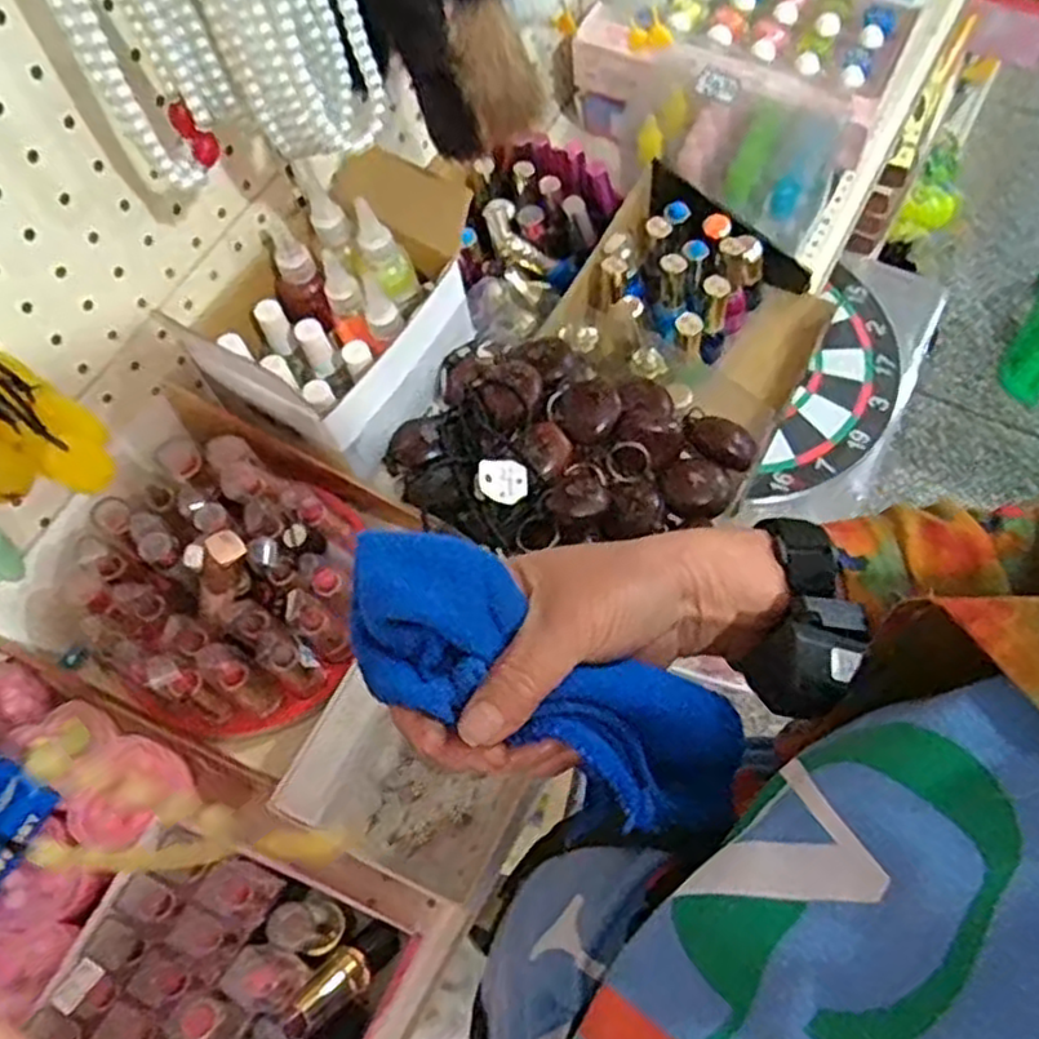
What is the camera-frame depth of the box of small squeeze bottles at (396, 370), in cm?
56.8
